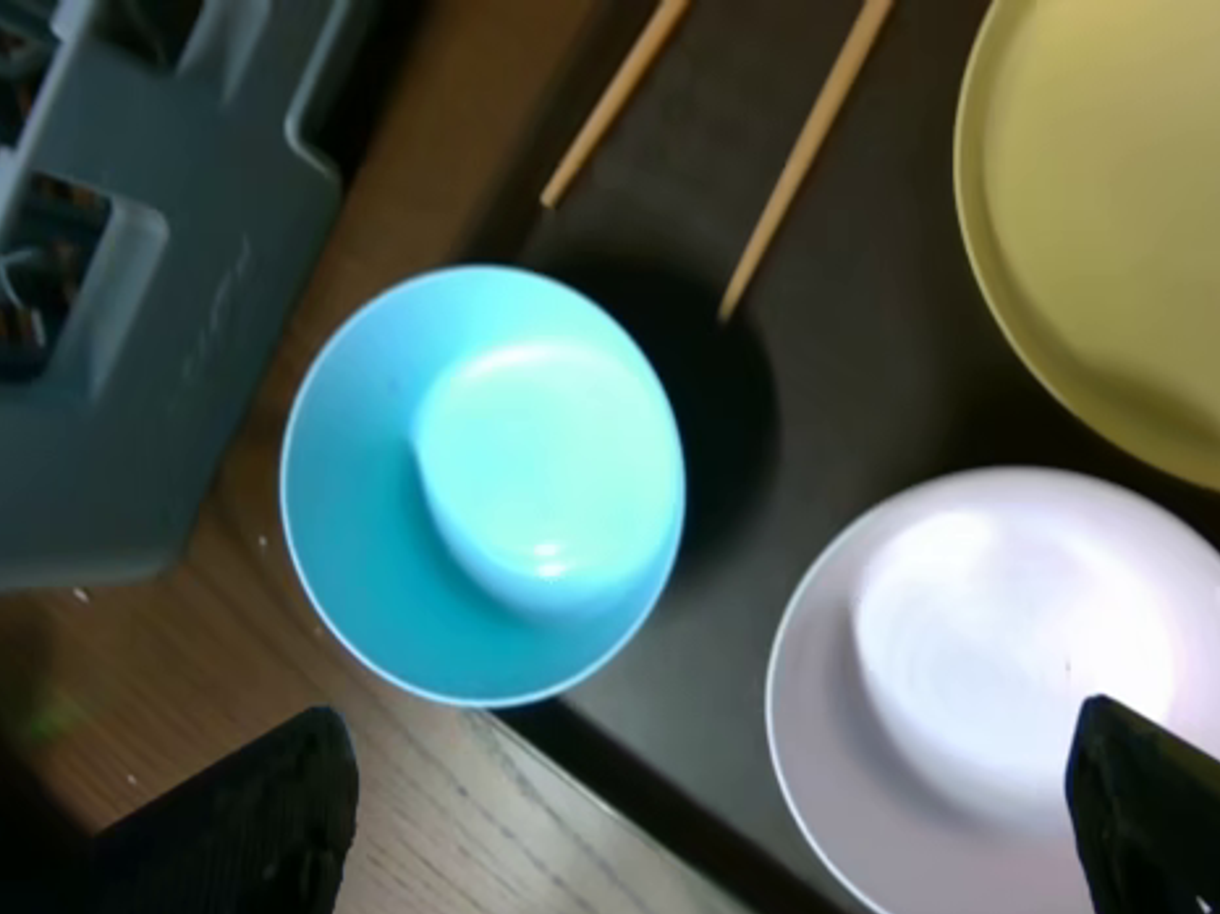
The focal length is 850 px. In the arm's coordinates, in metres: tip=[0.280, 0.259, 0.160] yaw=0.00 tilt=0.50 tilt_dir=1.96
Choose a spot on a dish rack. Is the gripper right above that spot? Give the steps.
Dish rack: pixel (106, 192)
Going straight down, the gripper lands at: (792, 622)
Gap right in the image: about -0.177 m
Gap up in the image: about 0.110 m
Image right, in the arm's axes = (cos(yaw), sin(yaw)) = (cos(0.00), sin(0.00)) = (1.000, 0.000)
Image up, in the arm's axes = (-sin(yaw), cos(yaw)) = (0.000, 1.000)
Move = gap right * image right + gap up * image up = -0.177 * (1.000, 0.000) + 0.110 * (0.000, 1.000) = (-0.177, 0.110) m
Goal = tip + move = (0.280, 0.259) + (-0.177, 0.110) = (0.103, 0.369) m
Length of the move = sqrt((-0.177)^2 + 0.110^2) = 0.208 m
Lined up (within 0.02 m)? 0.208 >= 0.02, so no
